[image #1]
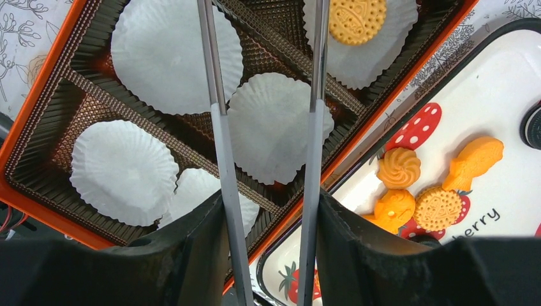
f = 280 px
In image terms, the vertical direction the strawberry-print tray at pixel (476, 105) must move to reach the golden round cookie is down.
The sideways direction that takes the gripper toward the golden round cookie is right.
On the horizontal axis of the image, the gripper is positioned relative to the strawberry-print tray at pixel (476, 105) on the left.
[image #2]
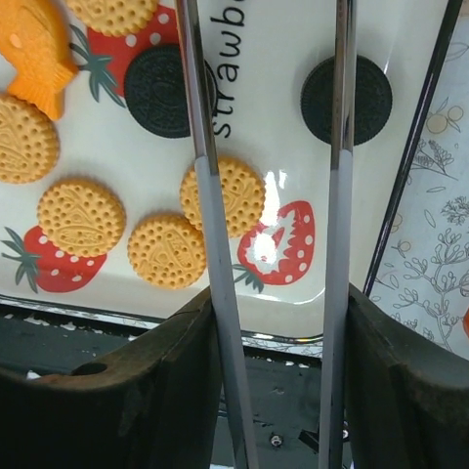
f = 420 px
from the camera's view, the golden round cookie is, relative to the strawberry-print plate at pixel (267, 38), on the left.
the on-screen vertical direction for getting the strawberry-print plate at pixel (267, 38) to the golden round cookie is down
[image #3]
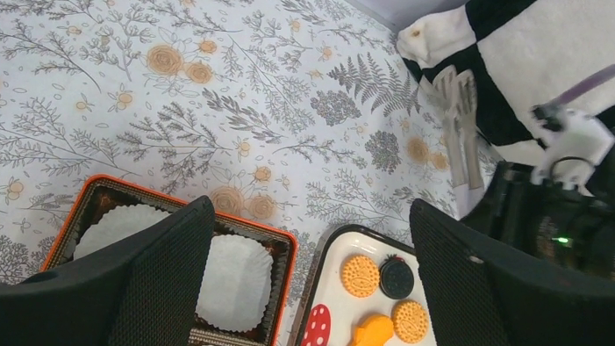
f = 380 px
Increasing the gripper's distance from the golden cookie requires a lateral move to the left.
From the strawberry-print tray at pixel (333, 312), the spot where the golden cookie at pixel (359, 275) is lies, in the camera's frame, 3.0 cm to the right, 3.8 cm up and 1.4 cm forward.
